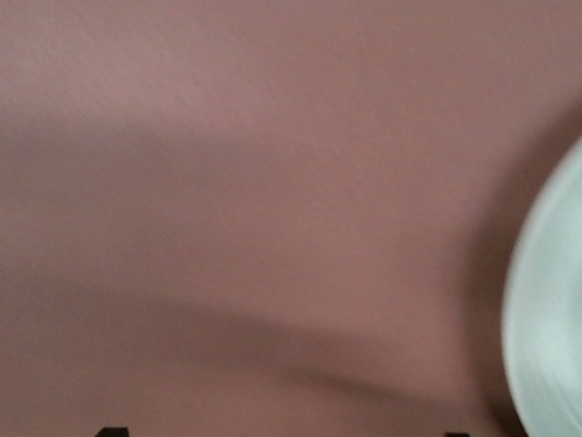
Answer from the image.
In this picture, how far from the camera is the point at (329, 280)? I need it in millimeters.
228
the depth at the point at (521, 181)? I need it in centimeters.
21.0
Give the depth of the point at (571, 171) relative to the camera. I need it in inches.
7.4
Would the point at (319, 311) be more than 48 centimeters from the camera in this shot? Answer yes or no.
No
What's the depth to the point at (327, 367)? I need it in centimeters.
23.1
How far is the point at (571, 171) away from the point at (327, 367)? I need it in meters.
0.127
